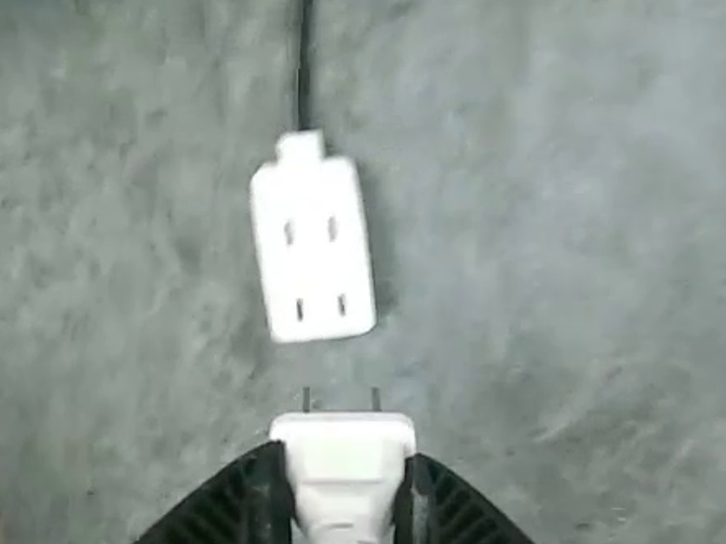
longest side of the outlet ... 57 millimeters
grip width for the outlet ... 31 millimeters
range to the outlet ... 205 millimeters
